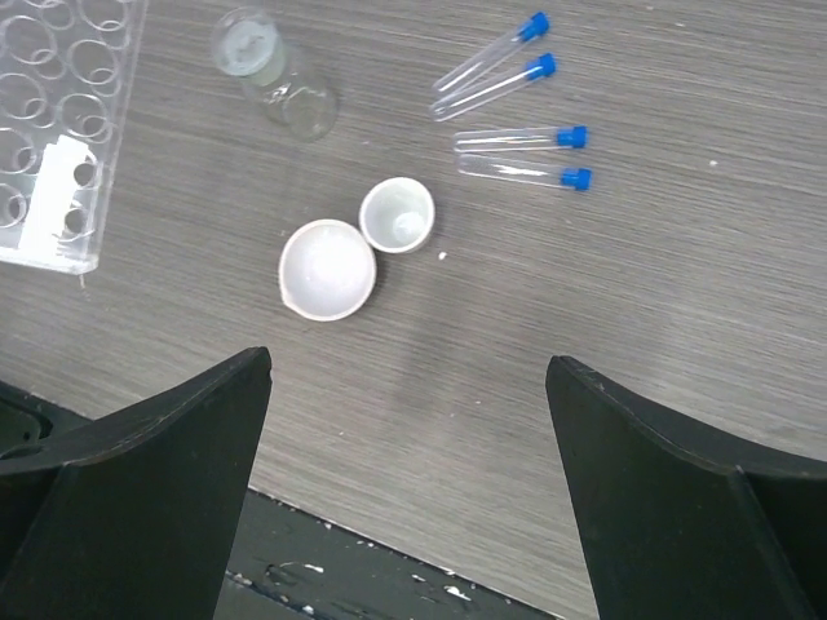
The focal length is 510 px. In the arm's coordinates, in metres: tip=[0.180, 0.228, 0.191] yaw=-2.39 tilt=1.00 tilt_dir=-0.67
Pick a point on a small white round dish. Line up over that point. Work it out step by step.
Small white round dish: pixel (328, 261)
Going straight down, the gripper lands at: (474, 368)
Error right in the image: about -0.091 m
Error up in the image: about 0.069 m
Image right, in the arm's axes = (cos(yaw), sin(yaw)) = (cos(-2.39), sin(-2.39)) = (-0.731, -0.683)
Image up, in the arm's axes = (-sin(yaw), cos(yaw)) = (0.683, -0.731)
Move = error right * image right + error up * image up = -0.091 * (-0.731, -0.683) + 0.069 * (0.683, -0.731) = (0.114, 0.012) m
Goal = tip + move = (0.180, 0.228) + (0.114, 0.012) = (0.294, 0.240) m
Distance to move = sqrt(0.114^2 + 0.012^2) = 0.115 m
Lined up already (within 0.02 m)? 0.115 >= 0.02, so no
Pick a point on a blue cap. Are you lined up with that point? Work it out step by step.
Blue cap: pixel (538, 25)
Going straight down, the gripper lands at: (474, 368)
Error right in the image: about 0.044 m
Error up in the image: about 0.219 m
Image right, in the arm's axes = (cos(yaw), sin(yaw)) = (cos(-2.39), sin(-2.39)) = (-0.731, -0.683)
Image up, in the arm's axes = (-sin(yaw), cos(yaw)) = (0.683, -0.731)
Move = error right * image right + error up * image up = 0.044 * (-0.731, -0.683) + 0.219 * (0.683, -0.731) = (0.117, -0.190) m
Goal = tip + move = (0.180, 0.228) + (0.117, -0.190) = (0.297, 0.038) m
Distance to move = sqrt(0.117^2 + (-0.190)^2) = 0.223 m
Lined up (within 0.02 m)? 0.223 >= 0.02, so no
